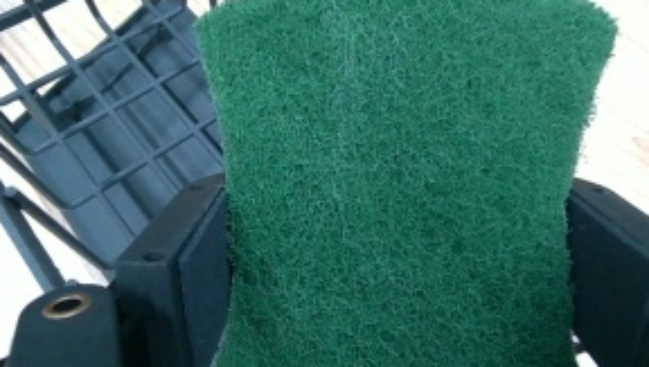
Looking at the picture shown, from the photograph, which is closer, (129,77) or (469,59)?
(469,59)

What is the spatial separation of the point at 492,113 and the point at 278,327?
0.050 m

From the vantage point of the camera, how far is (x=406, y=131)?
0.079m

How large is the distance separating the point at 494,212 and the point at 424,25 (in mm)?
32

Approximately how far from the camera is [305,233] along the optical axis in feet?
0.269

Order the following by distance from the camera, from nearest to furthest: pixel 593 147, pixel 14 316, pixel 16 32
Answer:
1. pixel 14 316
2. pixel 593 147
3. pixel 16 32

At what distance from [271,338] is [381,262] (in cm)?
2.3

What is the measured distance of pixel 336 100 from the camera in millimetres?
80

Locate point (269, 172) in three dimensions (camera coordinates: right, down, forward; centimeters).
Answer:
(-0.9, -0.2, 8.3)

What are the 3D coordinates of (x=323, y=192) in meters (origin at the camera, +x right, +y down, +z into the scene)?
(0.000, 0.002, 0.081)

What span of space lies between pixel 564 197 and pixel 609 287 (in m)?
0.017

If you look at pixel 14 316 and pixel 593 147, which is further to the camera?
pixel 593 147

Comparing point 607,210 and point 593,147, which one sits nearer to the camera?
point 607,210

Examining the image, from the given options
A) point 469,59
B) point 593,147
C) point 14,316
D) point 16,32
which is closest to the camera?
point 469,59

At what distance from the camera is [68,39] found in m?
0.259

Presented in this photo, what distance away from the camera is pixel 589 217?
7.9cm

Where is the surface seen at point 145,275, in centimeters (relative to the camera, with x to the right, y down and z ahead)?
(-2.5, 1.3, 6.8)

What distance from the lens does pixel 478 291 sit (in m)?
0.078

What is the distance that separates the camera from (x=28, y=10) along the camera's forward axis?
0.620ft

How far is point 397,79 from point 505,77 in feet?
0.058

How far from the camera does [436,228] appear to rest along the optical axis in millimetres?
79

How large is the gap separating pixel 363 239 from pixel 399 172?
1.3 cm

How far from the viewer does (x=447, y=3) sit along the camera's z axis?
0.078 meters
